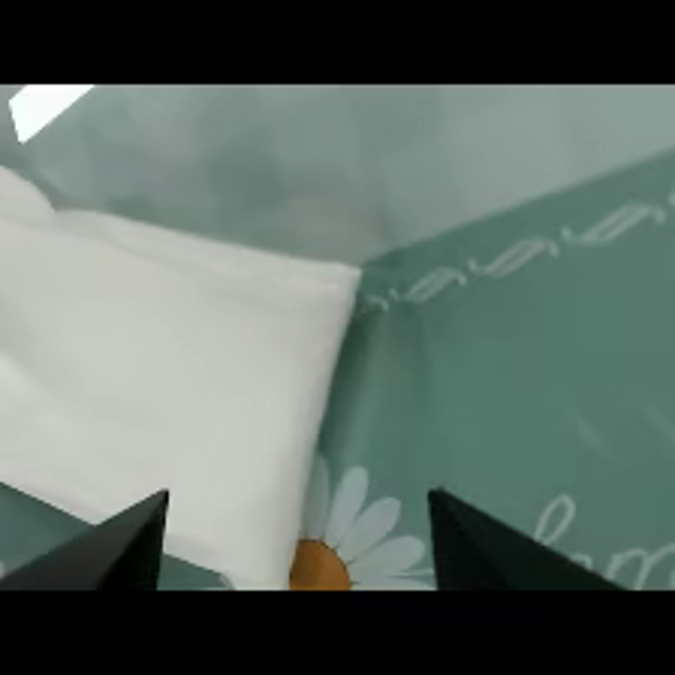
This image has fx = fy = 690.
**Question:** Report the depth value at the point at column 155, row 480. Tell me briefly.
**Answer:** The point at column 155, row 480 lies at roughly 373 millimetres from the camera.

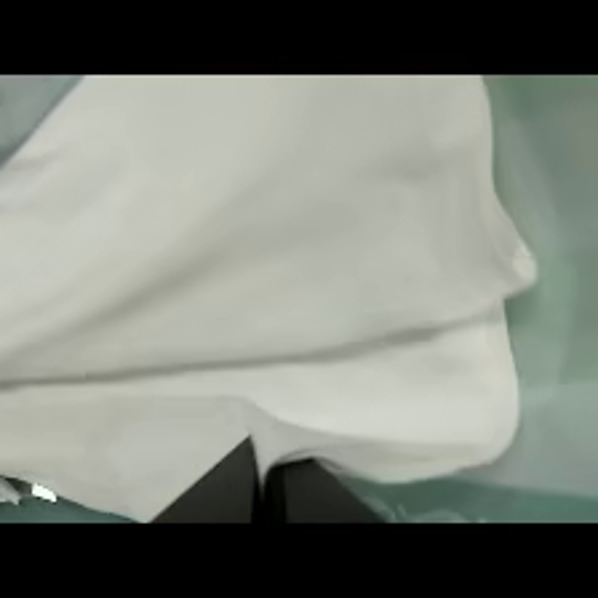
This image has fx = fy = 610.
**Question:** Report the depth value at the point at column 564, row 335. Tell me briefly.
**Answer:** The point at column 564, row 335 lies at roughly 208 millimetres from the camera.

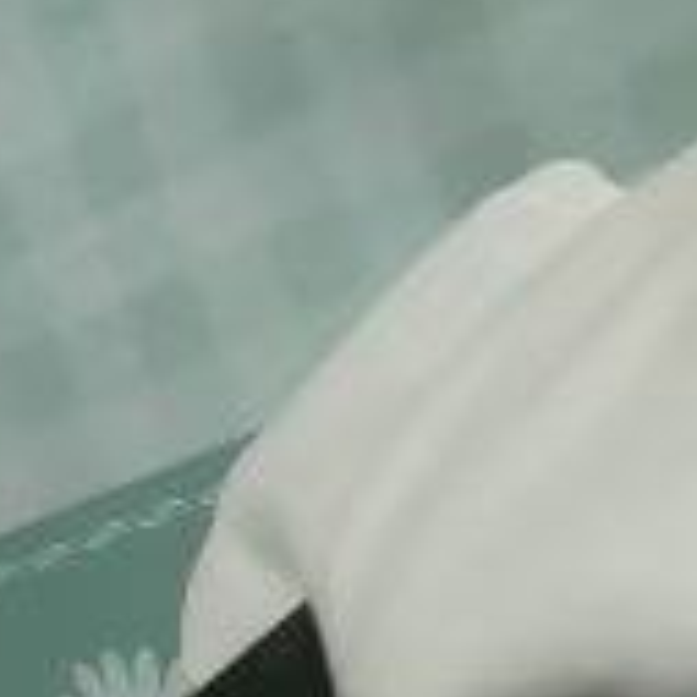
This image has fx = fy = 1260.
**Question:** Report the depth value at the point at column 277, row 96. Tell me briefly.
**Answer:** The point at column 277, row 96 lies at roughly 538 millimetres from the camera.

